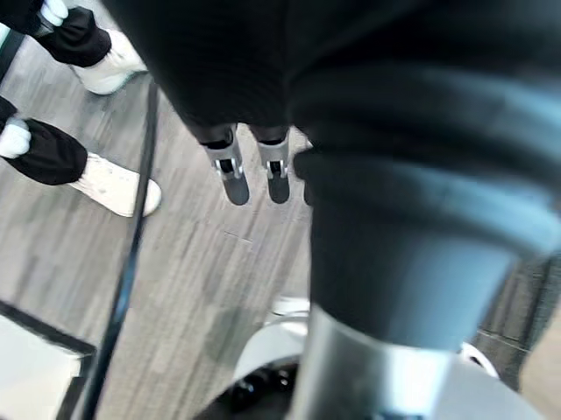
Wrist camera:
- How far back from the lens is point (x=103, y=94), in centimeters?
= 67.6
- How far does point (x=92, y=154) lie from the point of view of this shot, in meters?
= 0.634
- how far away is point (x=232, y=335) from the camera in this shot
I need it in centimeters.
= 59.5
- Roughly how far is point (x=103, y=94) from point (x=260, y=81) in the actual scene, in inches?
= 32.0
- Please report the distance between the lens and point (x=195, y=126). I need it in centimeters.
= 9.8
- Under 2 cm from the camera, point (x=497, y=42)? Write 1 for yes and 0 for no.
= 0
